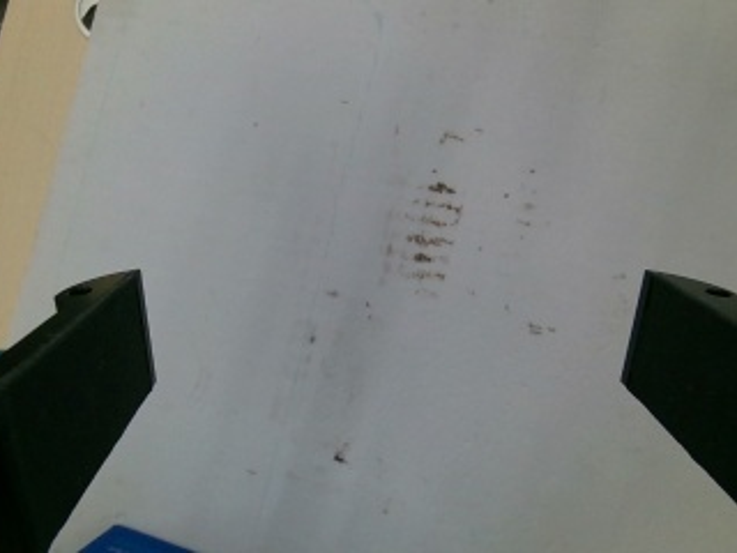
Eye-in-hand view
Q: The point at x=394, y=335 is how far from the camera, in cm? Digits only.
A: 31.5
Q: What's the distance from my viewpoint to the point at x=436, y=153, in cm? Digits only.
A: 32.0
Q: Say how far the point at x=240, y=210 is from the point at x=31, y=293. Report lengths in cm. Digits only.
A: 16.1
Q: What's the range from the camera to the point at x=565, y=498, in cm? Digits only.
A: 30.2
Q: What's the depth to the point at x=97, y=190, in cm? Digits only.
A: 33.6
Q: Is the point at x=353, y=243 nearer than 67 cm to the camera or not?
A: Yes.
